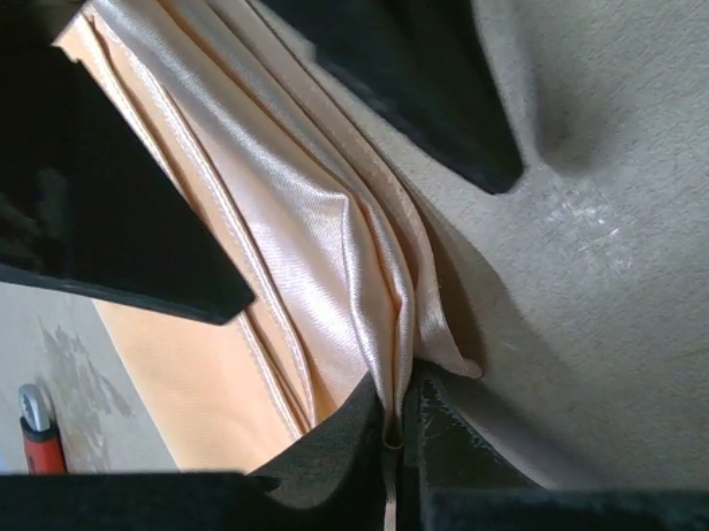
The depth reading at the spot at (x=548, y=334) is 120 mm.
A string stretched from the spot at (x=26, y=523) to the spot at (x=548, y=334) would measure 104 mm.
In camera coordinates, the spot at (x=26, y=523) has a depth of 36 mm.
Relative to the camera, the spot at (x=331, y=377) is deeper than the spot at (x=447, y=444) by 83 mm.
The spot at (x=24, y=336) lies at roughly 416 mm from the camera.
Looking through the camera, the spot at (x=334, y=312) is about 166 mm away.
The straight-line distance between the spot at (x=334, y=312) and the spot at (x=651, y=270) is 89 mm.
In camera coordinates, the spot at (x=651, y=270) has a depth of 101 mm.
